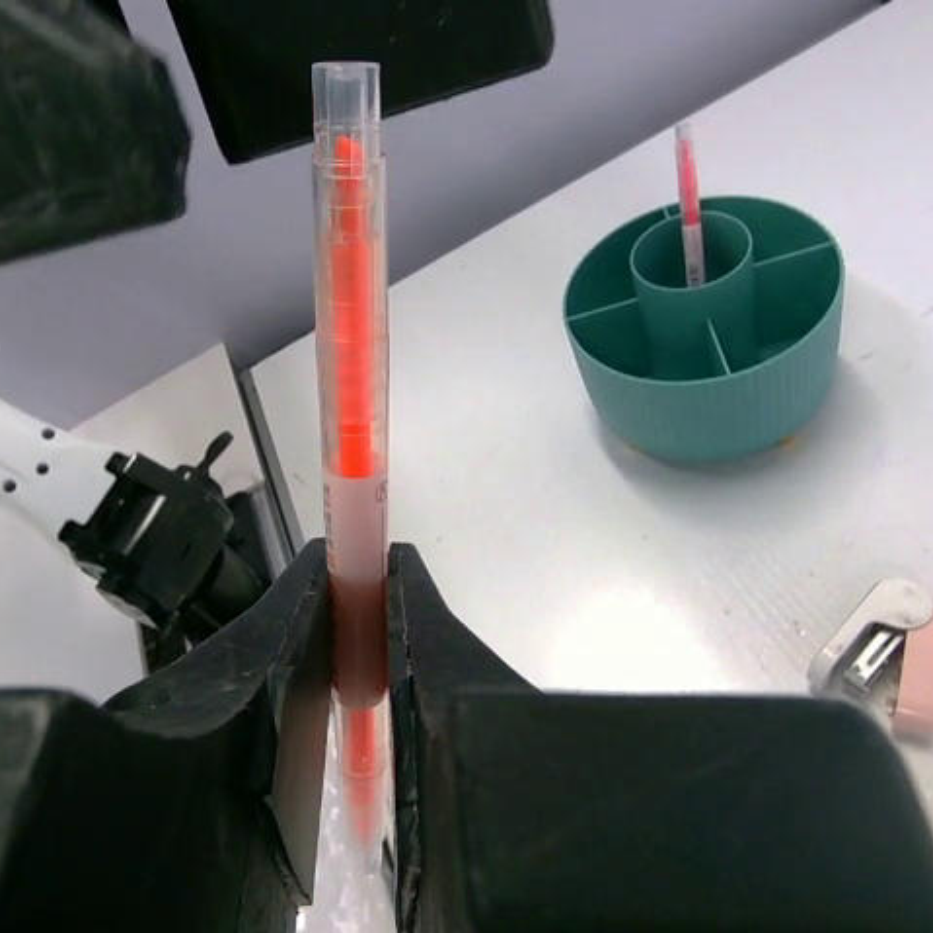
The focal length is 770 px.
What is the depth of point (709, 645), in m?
0.405
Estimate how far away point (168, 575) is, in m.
0.428
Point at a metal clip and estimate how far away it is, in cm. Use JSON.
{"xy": [895, 624], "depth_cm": 35.4}
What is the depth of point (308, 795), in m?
0.105
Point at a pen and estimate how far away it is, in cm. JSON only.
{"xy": [349, 248], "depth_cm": 10.0}
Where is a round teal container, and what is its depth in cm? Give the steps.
Position in the image: (713, 351)
Opposite edges: (567, 329), (838, 329)
Size in pixels = 838 - 567 = 271 px
Actual size ≈ 14.1 cm
Distance = focal length × actual size / size in pixels = 770 × 14.1 / 271 = 40.1 cm
